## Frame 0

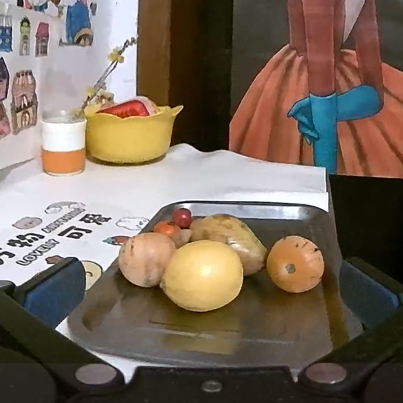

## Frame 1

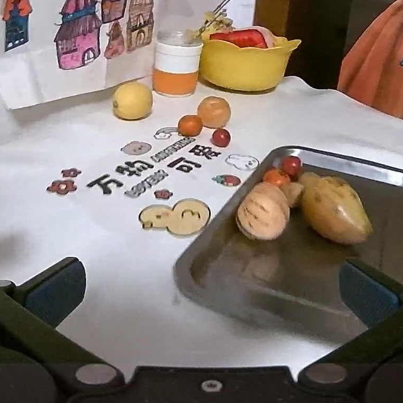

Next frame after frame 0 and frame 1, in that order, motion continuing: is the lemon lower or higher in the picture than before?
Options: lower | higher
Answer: higher
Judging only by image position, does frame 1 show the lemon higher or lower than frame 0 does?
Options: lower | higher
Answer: higher
